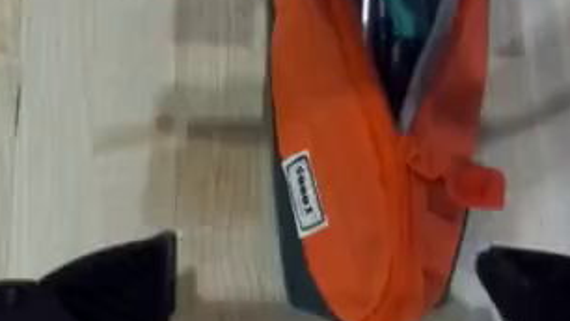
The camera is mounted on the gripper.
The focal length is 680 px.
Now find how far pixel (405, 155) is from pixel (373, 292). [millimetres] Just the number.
59
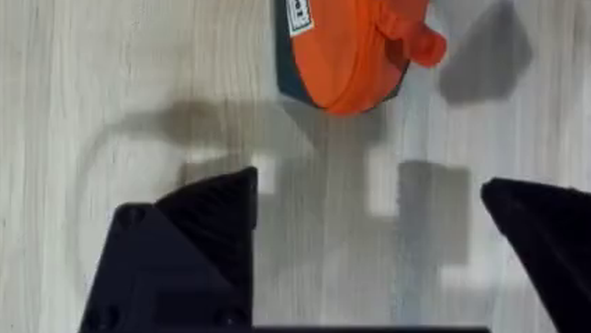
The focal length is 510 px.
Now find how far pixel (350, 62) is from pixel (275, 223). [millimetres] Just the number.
123
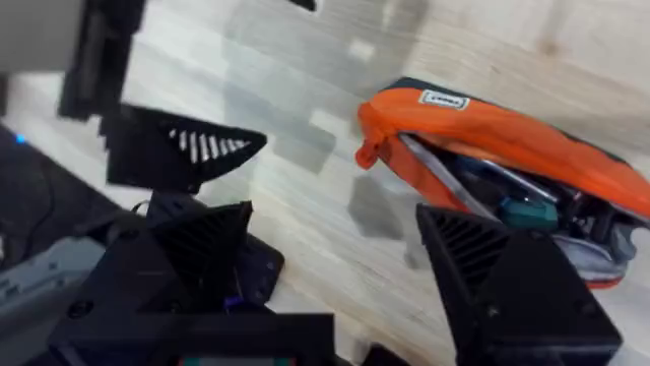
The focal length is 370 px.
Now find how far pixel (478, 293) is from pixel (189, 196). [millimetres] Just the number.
415
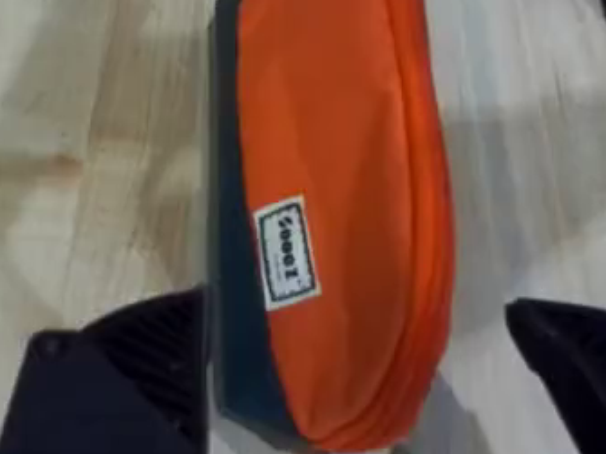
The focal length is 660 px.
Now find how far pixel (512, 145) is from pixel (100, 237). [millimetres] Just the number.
216
